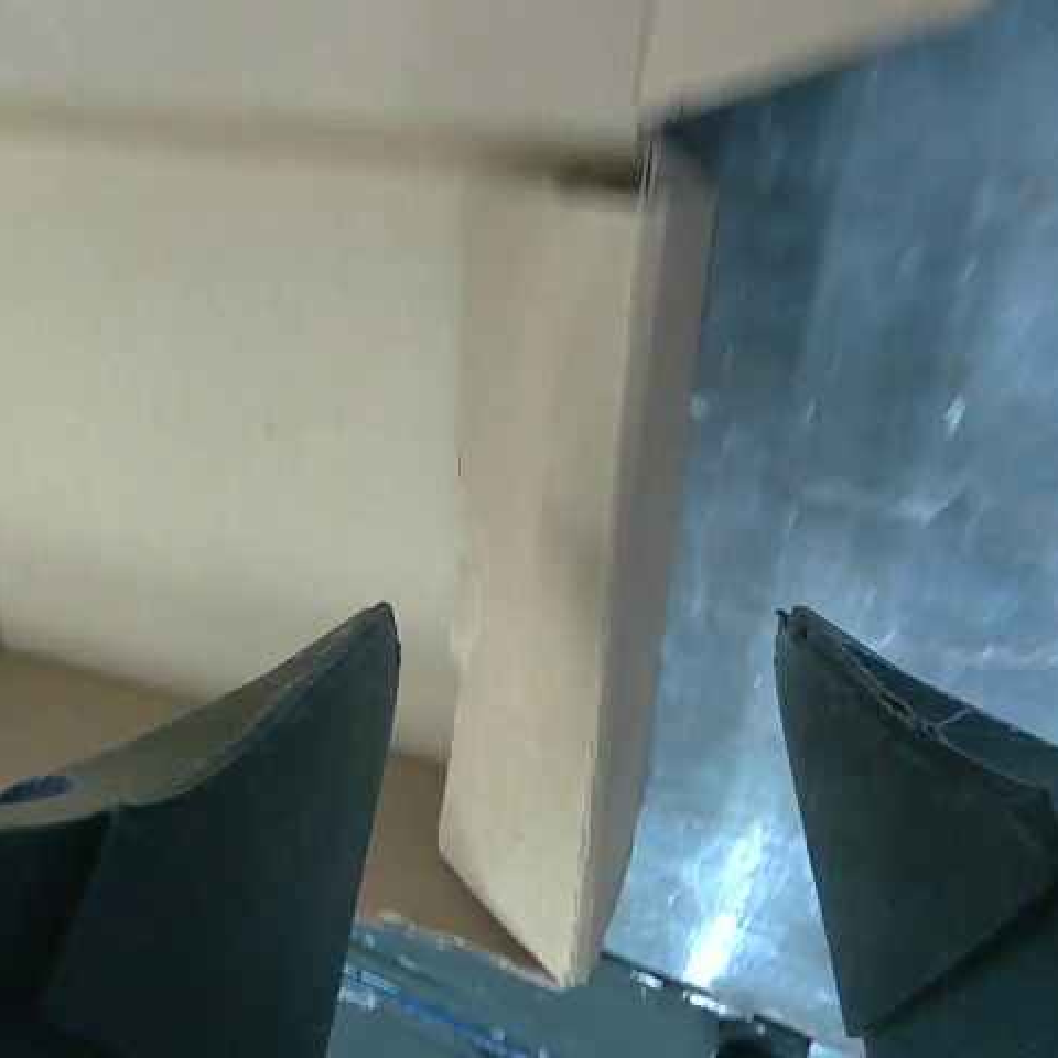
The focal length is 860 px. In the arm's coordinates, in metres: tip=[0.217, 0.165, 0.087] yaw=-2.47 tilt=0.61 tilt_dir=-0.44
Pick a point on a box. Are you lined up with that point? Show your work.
Box: pixel (303, 303)
Where the gripper would land, going straight down: (614, 587)
Error right in the image ~ -0.102 m
Error up in the image ~ 0.045 m
Image right, in the arm's axes = (cos(yaw), sin(yaw)) = (cos(-2.47), sin(-2.47)) = (-0.783, -0.622)
Image up, in the arm's axes = (-sin(yaw), cos(yaw)) = (0.622, -0.783)
Move = error right * image right + error up * image up = -0.102 * (-0.783, -0.622) + 0.045 * (0.622, -0.783) = (0.108, 0.028) m
Target = tip + move = (0.217, 0.165) + (0.108, 0.028) = (0.325, 0.193) m
Distance to move = sqrt(0.108**2 + 0.028**2) = 0.112 m
Lined up (within 0.02 m)? 0.112 >= 0.02, so no
